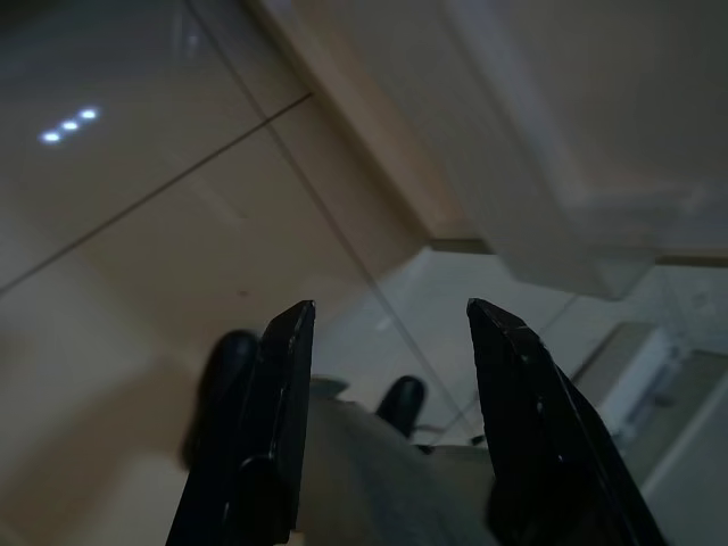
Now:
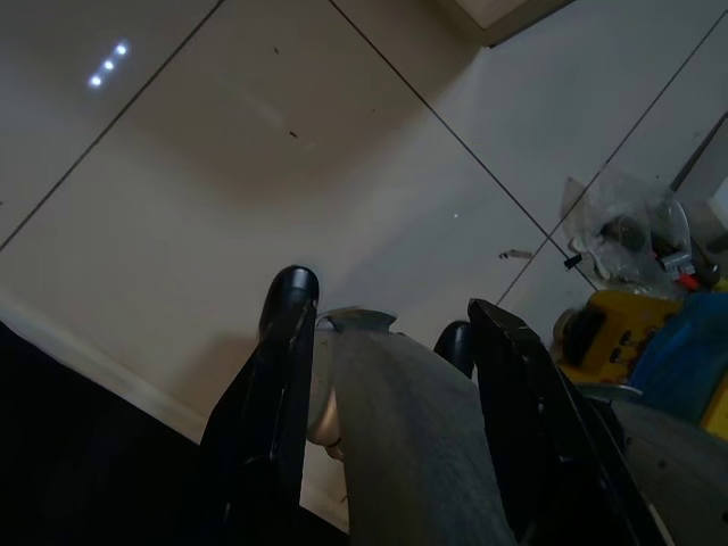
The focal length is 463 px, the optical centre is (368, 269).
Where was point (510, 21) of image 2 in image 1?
[456, 244]
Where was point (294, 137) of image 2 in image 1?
[238, 296]
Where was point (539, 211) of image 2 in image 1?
[456, 390]
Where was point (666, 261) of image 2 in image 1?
hidden
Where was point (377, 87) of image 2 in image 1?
[328, 261]
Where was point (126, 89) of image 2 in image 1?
[78, 227]
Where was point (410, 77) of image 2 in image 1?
[360, 257]
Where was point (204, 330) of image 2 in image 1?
[97, 479]
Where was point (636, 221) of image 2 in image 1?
hidden
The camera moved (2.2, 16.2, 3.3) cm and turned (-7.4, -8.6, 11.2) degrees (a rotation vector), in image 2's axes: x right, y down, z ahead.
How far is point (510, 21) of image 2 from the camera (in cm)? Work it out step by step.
In image 1: (456, 244)
Lens distortion: small
Without the rotation = (456, 244) rotated by (7.4, 8.6, -11.2) degrees = (520, 156)
Disparity in y = 156 − 21 = 135 px
Pixels from centre = 156 − 269 = -113 px
Depth = (focal length × move down − pixels from centre × move ahead) / disparity = (463 × 16.2 − (-113) × 3.3) / 135 = (7500.6 − (-372.9)) / 135 = 7873.5 / 135 = 58.3 cm
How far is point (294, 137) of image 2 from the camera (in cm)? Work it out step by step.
In image 1: (238, 296)
Lens distortion: small
Without the rotation = (238, 296) rotated by (7.4, 8.6, -11.2) degrees = (312, 254)
Disparity in y = 254 − 137 = 117 px
Pixels from centre = 254 − 269 = -15 px
Depth = (focal length × move down − pixels from centre × move ahead) / disparity = (463 × 16.2 − (-15) × 3.3) / 117 = (7500.6 − (-49.5)) / 117 = 7550.1 / 117 = 64.5 cm
